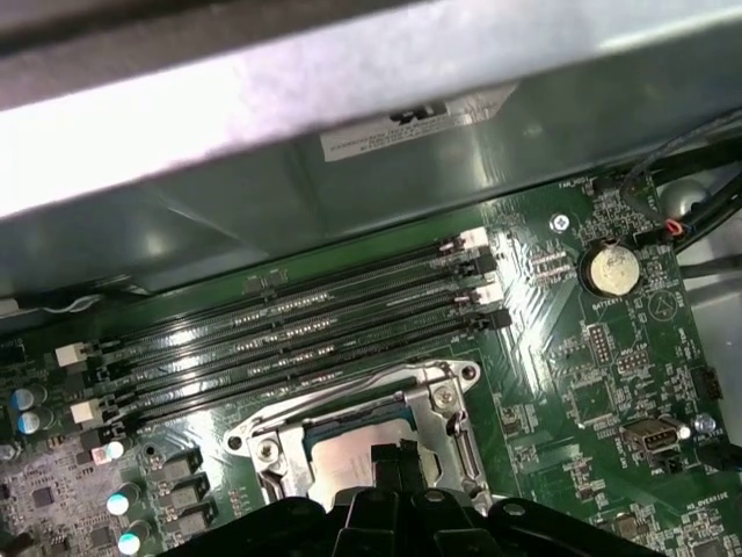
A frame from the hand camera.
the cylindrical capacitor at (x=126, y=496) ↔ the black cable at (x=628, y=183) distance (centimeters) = 21
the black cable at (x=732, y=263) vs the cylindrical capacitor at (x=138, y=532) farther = black cable
